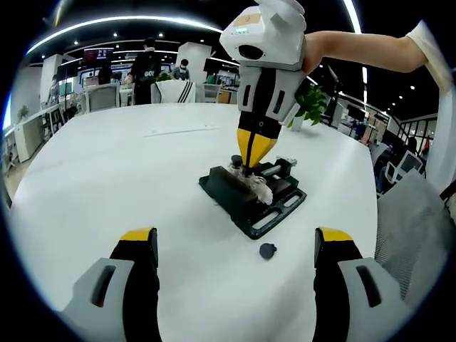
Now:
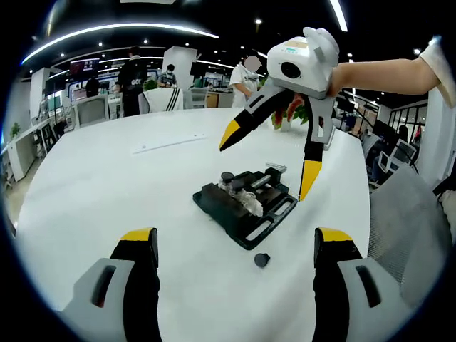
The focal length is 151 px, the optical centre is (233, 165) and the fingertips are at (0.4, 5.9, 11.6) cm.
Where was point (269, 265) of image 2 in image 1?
[275, 256]
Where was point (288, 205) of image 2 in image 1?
[297, 198]
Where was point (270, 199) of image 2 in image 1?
[279, 190]
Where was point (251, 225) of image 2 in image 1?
[258, 213]
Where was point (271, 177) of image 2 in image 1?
[281, 168]
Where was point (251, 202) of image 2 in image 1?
[261, 188]
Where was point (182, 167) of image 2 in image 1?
[191, 153]
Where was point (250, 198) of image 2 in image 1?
[260, 183]
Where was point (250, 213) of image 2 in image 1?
[258, 200]
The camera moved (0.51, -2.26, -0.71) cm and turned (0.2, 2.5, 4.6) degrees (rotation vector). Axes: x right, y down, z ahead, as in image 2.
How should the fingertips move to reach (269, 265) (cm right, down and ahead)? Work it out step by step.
Same point in image 1: (275, 256)
Lens distortion: too large to triangulate
Depth ≈ 15.8 cm
Right of the camera ≈ 4.5 cm
Down from the camera ≈ 12.7 cm
Offset = (right, down, depth) − fingertips = (4.5, 12.7, 15.8) − (0.4, 5.9, 11.6) = (4.1, 6.8, 4.2) cm
Between the fingers? no
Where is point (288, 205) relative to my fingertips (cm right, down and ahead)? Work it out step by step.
Same point in image 1: (297, 198)
Lens distortion: too large to triangulate
Depth ≈ 26.6 cm
Right of the camera ≈ 10.5 cm
Down from the camera ≈ 7.5 cm
Offset = (right, down, depth) − fingertips = (10.5, 7.5, 26.6) − (0.4, 5.9, 11.6) = (10.1, 1.6, 15.0) cm
Between the fingers? no
